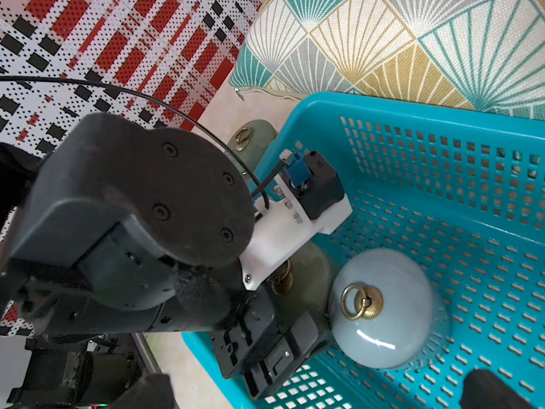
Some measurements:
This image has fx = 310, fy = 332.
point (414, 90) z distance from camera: 25.7 centimeters.
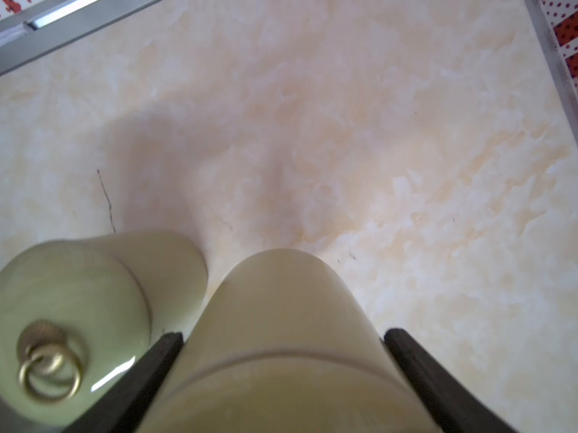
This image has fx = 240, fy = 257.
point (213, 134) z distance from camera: 19.9 centimeters.
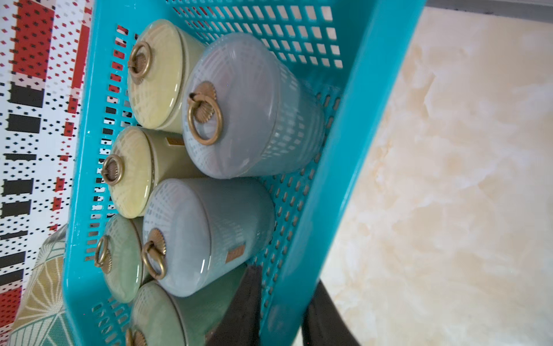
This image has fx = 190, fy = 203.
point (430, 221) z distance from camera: 13.6 centimeters.
